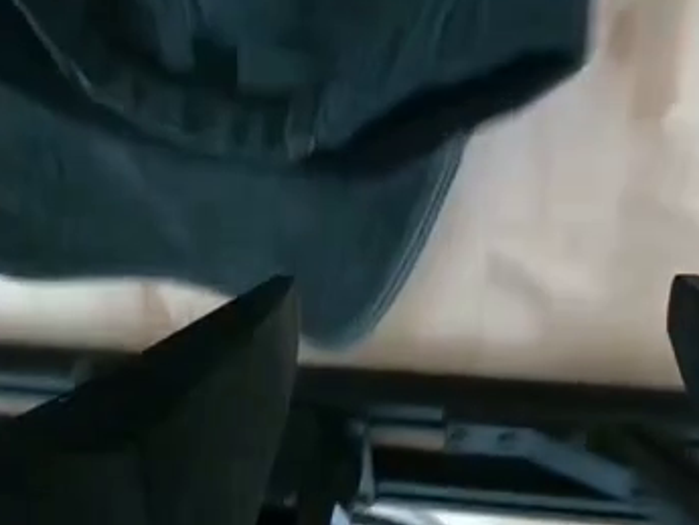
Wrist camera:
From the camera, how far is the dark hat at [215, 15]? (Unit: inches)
8.4 inches.

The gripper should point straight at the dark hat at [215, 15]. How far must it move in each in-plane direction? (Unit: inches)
Left by 3.0 inches; up by 1.3 inches.

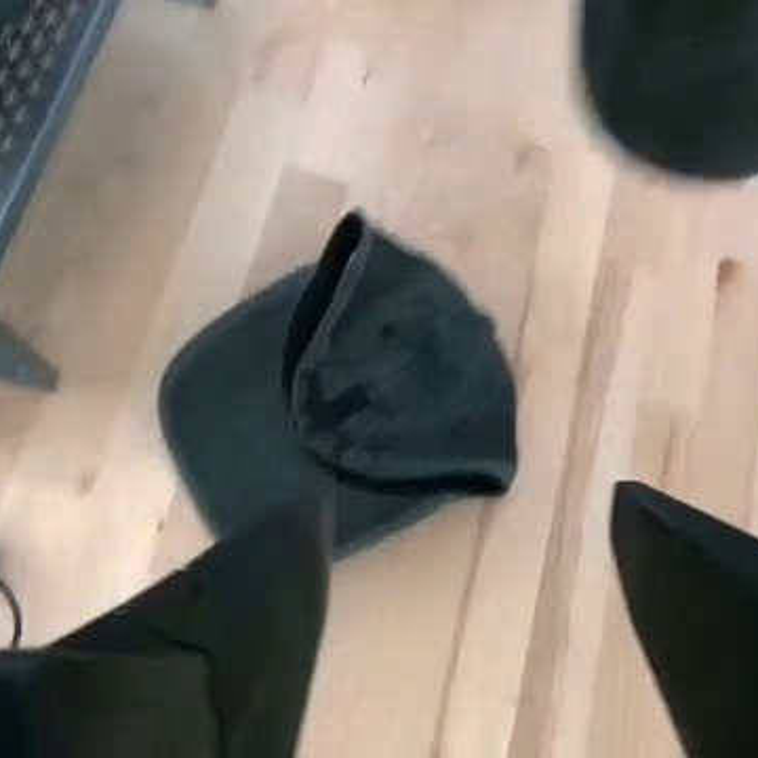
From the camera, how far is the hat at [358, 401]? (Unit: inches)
17.0 inches.

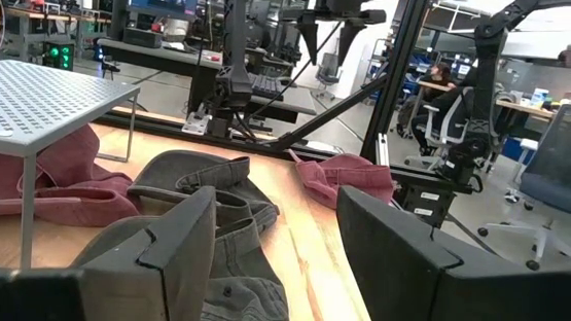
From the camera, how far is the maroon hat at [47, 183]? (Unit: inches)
16.7 inches.

